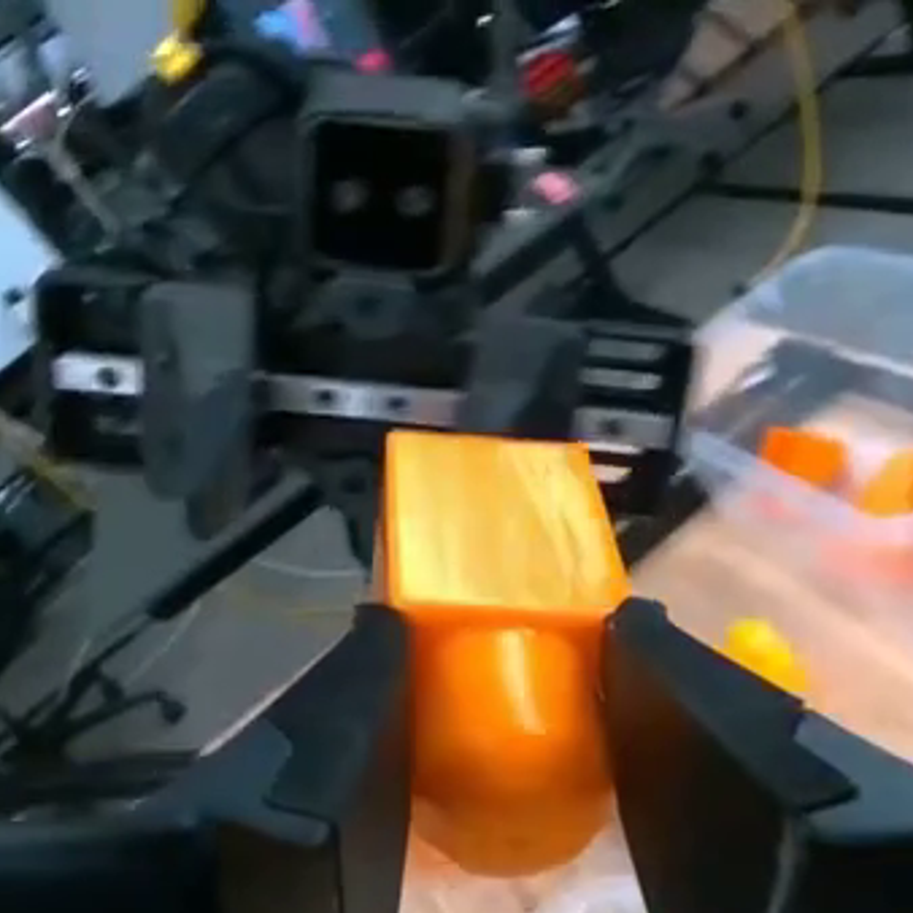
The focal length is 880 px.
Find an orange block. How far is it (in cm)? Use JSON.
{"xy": [503, 571], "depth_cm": 11.8}
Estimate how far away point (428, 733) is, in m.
0.106
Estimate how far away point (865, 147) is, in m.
2.943
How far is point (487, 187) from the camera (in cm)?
24.7
